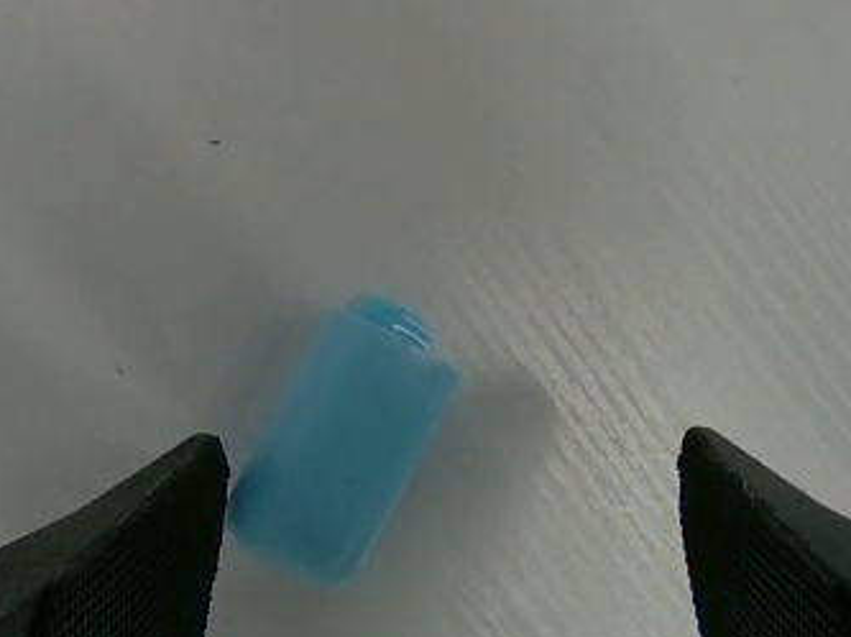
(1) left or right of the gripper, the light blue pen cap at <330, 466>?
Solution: I'd say left.
